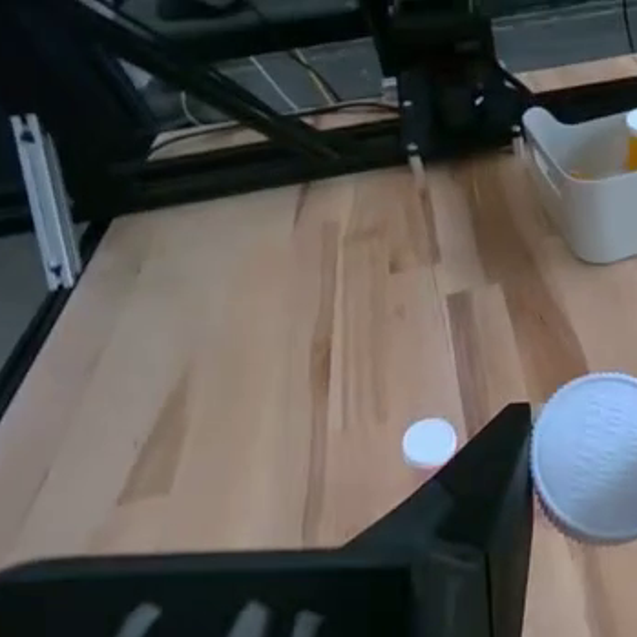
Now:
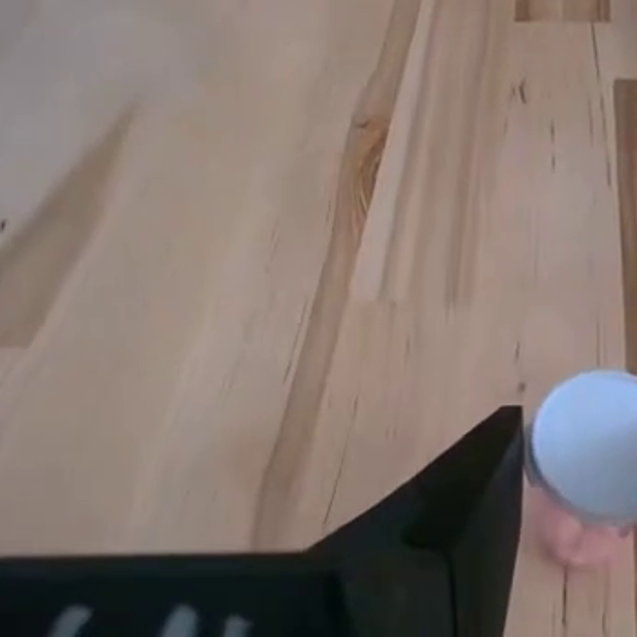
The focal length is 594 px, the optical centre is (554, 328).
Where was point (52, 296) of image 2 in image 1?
[172, 467]
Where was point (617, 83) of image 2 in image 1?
[448, 296]
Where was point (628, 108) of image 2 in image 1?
[455, 308]
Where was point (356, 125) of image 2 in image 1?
[314, 346]
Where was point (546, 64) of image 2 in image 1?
[410, 294]
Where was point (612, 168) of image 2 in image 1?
[450, 341]
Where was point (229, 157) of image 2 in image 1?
[248, 379]
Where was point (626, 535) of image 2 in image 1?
hidden
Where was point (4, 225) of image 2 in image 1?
[135, 440]
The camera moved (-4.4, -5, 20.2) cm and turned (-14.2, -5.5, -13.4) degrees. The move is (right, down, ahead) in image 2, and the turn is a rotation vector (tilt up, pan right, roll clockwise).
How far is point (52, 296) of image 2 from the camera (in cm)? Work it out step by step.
Match in image 1: (172, 467)
Lens distortion: too large to triangulate
Depth ≈ 18.7 cm
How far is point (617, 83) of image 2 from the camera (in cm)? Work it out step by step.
Match in image 1: (448, 296)
Lens distortion: small
With the camera's turn undone = (448, 296) rotated by (14.2, 5.5, 13.4) degrees = (530, 127)
Disparity in x = 530 − 617 = -87 px
Pixels from centre = 530 − 554 = -24 px
Depth = (focal length × move right − pixels from centre × move ahead) ÷ disparity = (594 × (-4.4) − (-24) × 20.2) ÷ (-87) = (-2613.6 − (-484.8)) ÷ (-87) = -2128.8 ÷ (-87) = 24.5 cm
